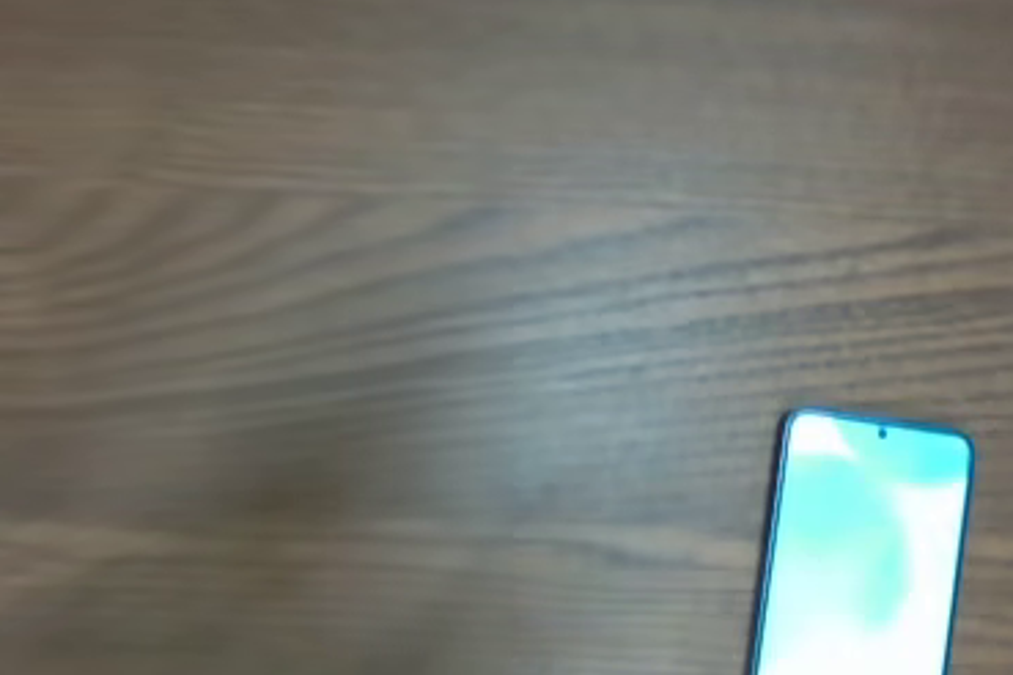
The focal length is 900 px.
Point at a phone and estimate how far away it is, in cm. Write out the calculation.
Location: (871, 503)
Opposite edges: (755, 612), (948, 639)
Size in pixels = √((948 − 755)² + (639 − 612)²) = 195 px
True size ≈ 7.6 cm
Depth = focal length × true size ÷ size in pixels = 900 × 7.6 ÷ 195 = 35.1 cm
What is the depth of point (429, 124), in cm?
33.3
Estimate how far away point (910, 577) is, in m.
0.339
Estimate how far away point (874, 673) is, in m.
0.338
